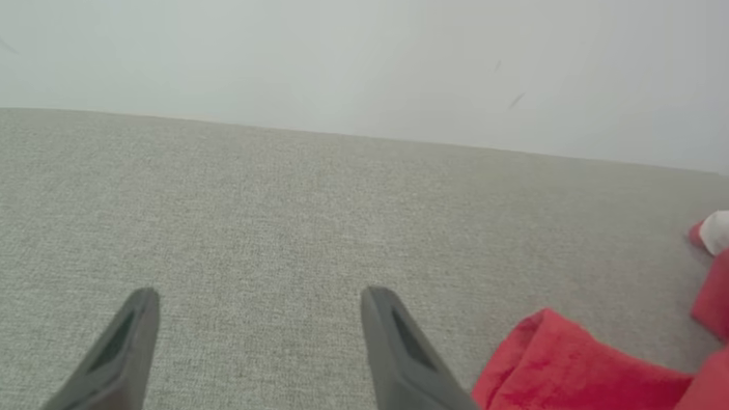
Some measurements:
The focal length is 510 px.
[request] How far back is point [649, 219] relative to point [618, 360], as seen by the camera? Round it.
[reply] About 6 in
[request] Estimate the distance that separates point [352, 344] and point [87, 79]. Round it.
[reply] About 20 in
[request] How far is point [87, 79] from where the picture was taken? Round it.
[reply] About 22 in
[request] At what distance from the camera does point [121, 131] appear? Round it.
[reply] About 15 in
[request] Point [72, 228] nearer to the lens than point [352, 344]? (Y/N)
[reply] N
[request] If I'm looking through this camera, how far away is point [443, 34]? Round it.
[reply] About 23 in
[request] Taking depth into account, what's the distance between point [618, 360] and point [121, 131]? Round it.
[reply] About 14 in
